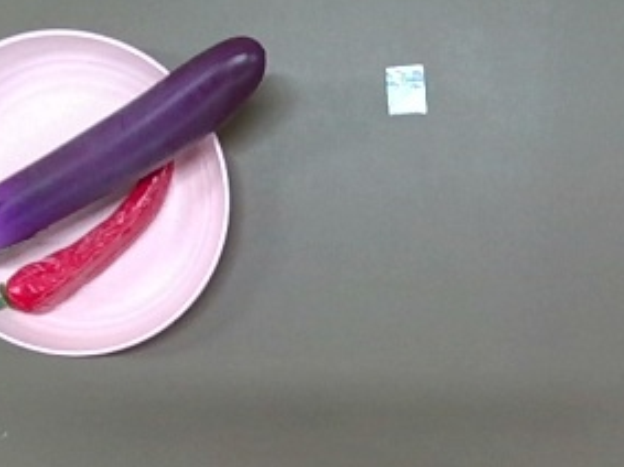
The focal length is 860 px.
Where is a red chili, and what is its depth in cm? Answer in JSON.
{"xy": [47, 280], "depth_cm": 53.3}
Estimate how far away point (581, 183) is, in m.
0.555
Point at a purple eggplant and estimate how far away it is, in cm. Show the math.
Pixel: (184, 109)
Edge pixels: (75, 137), (111, 193)
Span in pixels = sqrt((111 - 75)^2 + (193 - 137)^2) = 67 px
Actual span: about 3.7 cm
Distance = focal length * actual span / span in pixels = 860 * 3.7 / 67 = 47.5 cm
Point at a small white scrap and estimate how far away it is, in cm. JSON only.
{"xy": [404, 80], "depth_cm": 54.4}
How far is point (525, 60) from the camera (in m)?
0.543
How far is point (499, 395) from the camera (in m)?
0.575
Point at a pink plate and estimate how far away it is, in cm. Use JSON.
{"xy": [31, 91], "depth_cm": 53.5}
